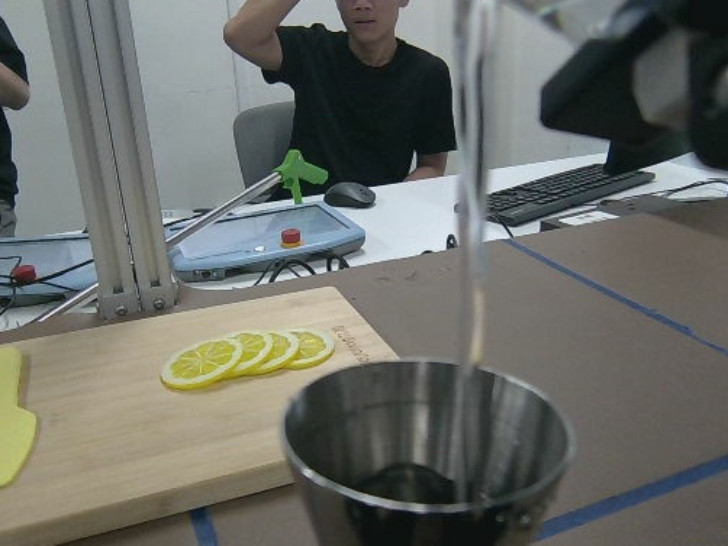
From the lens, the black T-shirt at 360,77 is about 1.712 m away.
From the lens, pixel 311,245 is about 1.008 m away.
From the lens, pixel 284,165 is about 1.223 m away.
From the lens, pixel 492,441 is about 0.133 m away.
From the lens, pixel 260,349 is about 0.479 m away.
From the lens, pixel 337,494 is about 0.100 m away.
